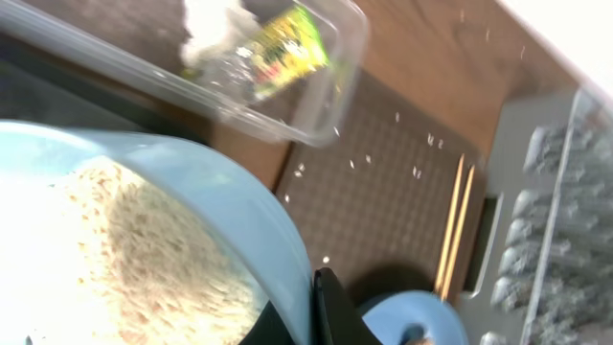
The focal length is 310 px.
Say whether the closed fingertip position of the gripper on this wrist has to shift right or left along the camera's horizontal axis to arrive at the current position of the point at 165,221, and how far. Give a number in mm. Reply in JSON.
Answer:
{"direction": "left", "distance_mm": 51}

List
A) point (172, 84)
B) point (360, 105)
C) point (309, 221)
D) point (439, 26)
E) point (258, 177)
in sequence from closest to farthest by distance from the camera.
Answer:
point (172, 84)
point (258, 177)
point (309, 221)
point (360, 105)
point (439, 26)

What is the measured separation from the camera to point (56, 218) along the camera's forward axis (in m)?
0.11

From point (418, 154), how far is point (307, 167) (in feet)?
0.53

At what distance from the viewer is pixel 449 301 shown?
422 millimetres

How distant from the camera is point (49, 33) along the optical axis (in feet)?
0.80

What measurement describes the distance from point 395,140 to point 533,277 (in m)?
0.23

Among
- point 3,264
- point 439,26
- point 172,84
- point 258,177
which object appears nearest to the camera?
point 3,264

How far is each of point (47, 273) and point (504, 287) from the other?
45.2 cm

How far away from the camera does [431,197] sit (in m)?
0.42

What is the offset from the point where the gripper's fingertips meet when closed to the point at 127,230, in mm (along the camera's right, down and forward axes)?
(-66, -13, 19)

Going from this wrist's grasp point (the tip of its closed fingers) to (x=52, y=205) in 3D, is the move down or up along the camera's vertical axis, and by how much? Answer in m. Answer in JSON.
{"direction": "up", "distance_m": 0.022}

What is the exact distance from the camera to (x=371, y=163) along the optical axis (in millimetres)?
382

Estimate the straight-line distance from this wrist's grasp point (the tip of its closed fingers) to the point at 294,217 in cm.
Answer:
24.4

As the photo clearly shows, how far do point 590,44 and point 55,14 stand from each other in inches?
29.42

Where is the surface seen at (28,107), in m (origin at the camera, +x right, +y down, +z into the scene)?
(-0.222, -0.051, 0.243)

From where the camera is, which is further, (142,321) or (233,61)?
(233,61)

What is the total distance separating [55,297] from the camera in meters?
0.11

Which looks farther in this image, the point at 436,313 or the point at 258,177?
the point at 436,313

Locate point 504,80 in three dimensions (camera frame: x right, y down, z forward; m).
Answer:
(0.317, -0.151, 0.500)

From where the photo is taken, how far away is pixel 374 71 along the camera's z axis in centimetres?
39.2

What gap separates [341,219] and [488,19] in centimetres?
40.4

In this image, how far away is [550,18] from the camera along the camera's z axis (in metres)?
0.51

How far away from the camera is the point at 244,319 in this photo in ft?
0.37

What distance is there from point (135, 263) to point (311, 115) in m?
0.24

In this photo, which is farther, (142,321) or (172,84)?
(172,84)

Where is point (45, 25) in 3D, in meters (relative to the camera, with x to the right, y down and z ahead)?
(-0.209, -0.117, 0.244)
